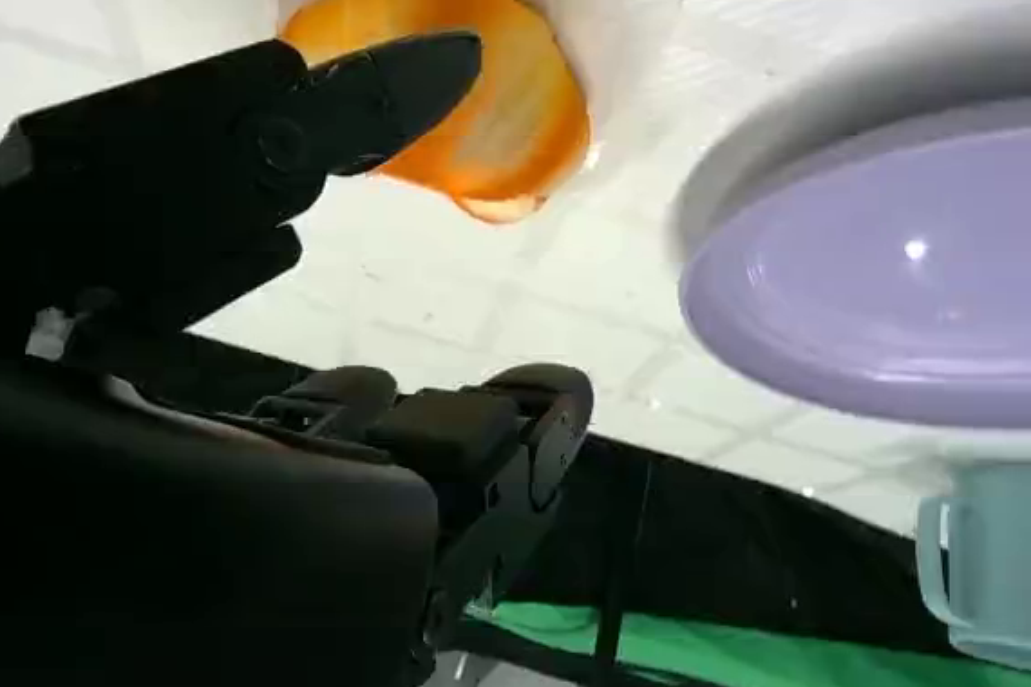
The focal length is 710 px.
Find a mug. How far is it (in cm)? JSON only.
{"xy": [975, 574], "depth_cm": 37.6}
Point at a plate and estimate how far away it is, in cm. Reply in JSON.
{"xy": [889, 273], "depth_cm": 26.6}
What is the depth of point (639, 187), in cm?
25.8
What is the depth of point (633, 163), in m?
0.247
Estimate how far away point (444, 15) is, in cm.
19.3
